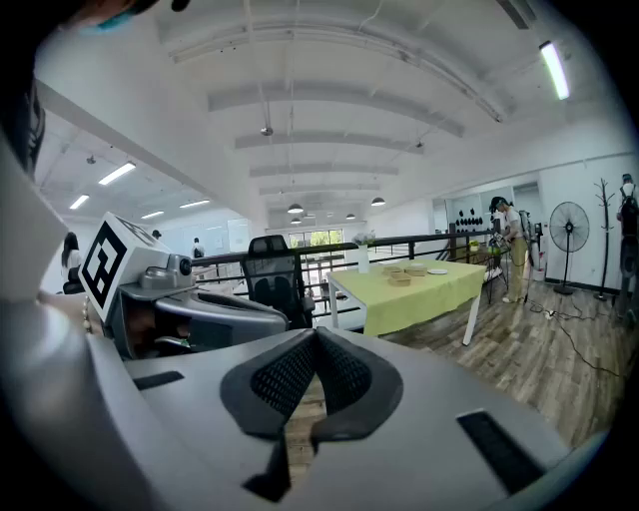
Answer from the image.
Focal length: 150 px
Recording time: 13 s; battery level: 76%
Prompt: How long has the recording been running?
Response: The recording has been running for 13 seconds.

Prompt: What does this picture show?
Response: It shows a gripper's view of a large white room with a cloth-covered table, an office chair, a standing fan and a few people in the background.

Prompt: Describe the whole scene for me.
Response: This is a wide fisheye view of a bright indoor room with white walls, a white ceiling and a wood-look floor. A table with a yellow-green cloth stands near a black railing, with a black office chair to its left and a standing fan to its right. A person is standing in the background on the right, and the gripper's dark fingers are in the foreground.

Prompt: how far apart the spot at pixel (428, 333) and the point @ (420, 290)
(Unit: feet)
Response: 3.6 feet.

